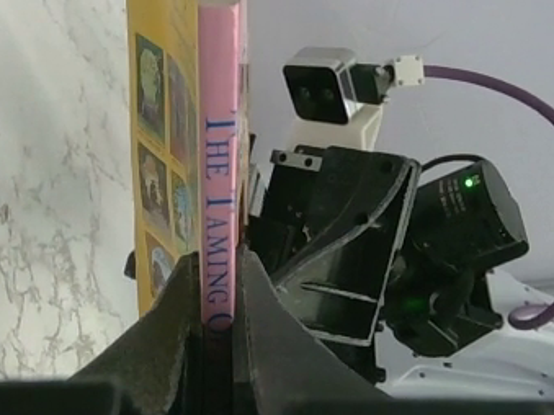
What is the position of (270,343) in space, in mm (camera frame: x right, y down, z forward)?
(-1, 19, 89)

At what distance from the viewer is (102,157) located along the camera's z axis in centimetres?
49.4

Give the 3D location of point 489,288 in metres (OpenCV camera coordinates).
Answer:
(0.154, 0.059, 0.483)

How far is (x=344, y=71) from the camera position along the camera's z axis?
0.37 meters

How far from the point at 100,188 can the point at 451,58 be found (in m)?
0.45

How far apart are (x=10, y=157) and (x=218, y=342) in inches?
13.45

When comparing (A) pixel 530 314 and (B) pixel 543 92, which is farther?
(B) pixel 543 92

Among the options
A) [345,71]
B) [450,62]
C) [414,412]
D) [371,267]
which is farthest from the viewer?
[450,62]

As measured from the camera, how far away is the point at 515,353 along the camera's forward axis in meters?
0.51

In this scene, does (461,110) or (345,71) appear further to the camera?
(461,110)

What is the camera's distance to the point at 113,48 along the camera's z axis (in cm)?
53.6

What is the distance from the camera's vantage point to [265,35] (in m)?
0.74

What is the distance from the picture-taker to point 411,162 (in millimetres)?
340

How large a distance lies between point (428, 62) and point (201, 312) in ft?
2.26

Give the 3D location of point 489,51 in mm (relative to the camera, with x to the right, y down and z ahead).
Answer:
(236, -175, 726)

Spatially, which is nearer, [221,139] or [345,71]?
[221,139]

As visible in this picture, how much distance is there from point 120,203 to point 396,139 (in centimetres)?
41.6

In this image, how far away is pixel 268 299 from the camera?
0.357 ft

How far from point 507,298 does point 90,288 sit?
1.009ft

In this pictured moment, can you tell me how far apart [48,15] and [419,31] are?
0.42m

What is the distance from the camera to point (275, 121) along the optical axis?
0.81m

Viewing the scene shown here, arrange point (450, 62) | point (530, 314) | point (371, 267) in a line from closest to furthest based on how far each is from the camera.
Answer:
point (371, 267)
point (530, 314)
point (450, 62)

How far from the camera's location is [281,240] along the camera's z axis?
38.2cm
